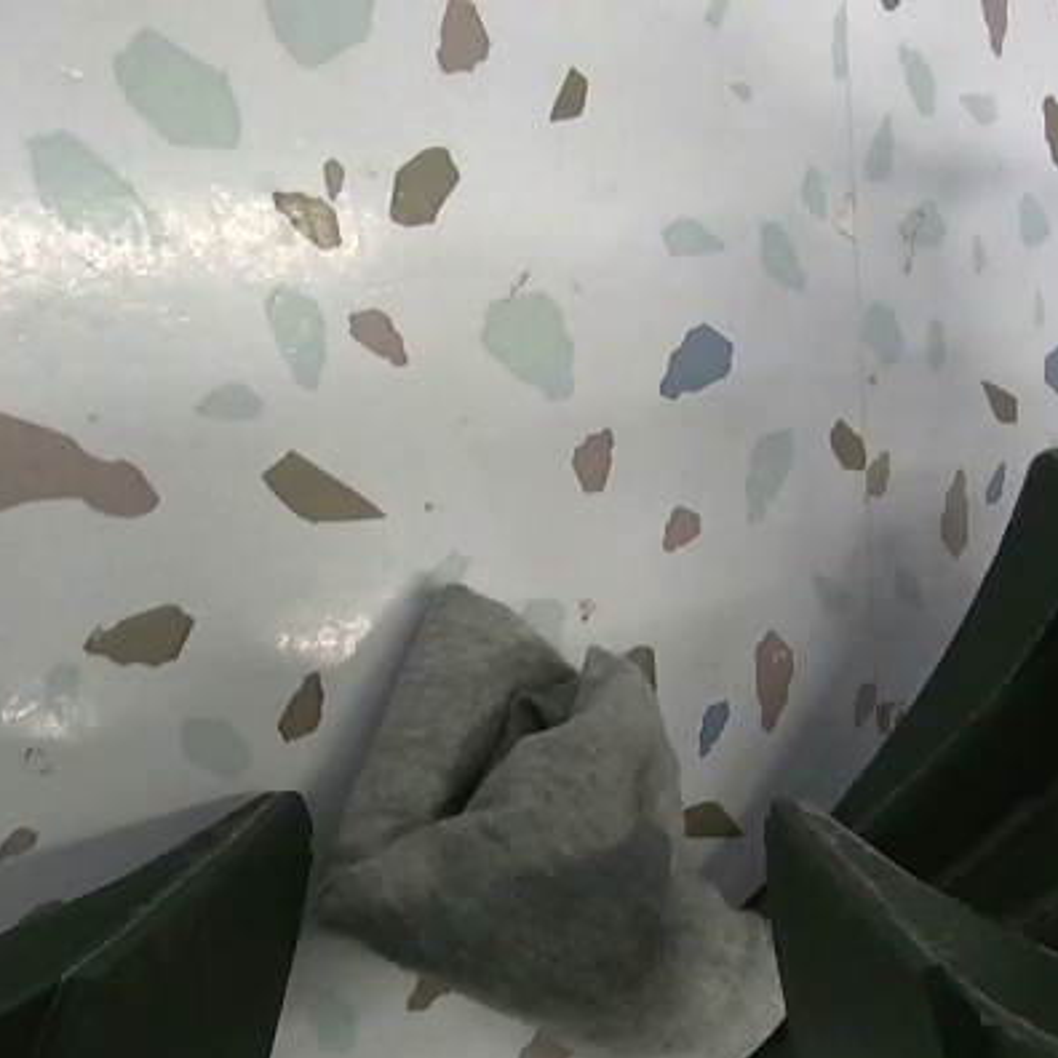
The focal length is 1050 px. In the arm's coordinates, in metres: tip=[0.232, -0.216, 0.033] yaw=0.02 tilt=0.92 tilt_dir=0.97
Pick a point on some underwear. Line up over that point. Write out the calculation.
Underwear: pixel (535, 829)
Spot straight below the gripper: (534, 821)
Offset right in the picture ≈ 0.000 m
Offset up in the picture ≈ -0.001 m
Picture right, in the arm's axes = (cos(yaw), sin(yaw)) = (cos(0.02), sin(0.02)) = (1.000, 0.020)
Picture up, in the arm's axes = (-sin(yaw), cos(yaw)) = (-0.020, 1.000)
Move = offset right × picture right + offset up × picture up = 0.000 × (1.000, 0.020) + (-0.001) × (-0.020, 1.000) = (0.000, -0.001) m
Target = tip + move = (0.232, -0.216) + (0.000, -0.001) = (0.232, -0.217) m
Length of the move = √(0.000² + (-0.001)²) = 0.001 m
Lined up to begin with (within 0.02 m)? 0.001 < 0.02, so yes
